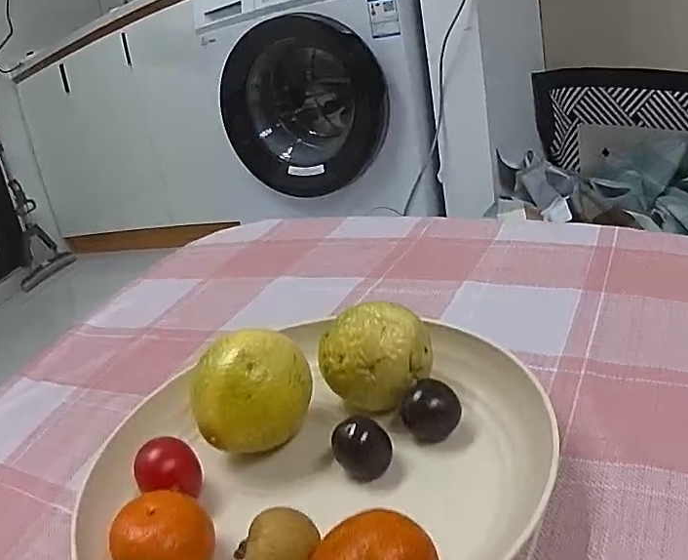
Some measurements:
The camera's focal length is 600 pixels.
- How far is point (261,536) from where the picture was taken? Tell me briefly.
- Point (261,536) has a depth from the camera of 18 cm.
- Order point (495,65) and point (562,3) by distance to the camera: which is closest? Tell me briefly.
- Between point (495,65) and point (562,3), the one more in the foreground is point (495,65).
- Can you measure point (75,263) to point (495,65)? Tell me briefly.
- A string stretched from point (75,263) to point (495,65) would measure 183 cm.
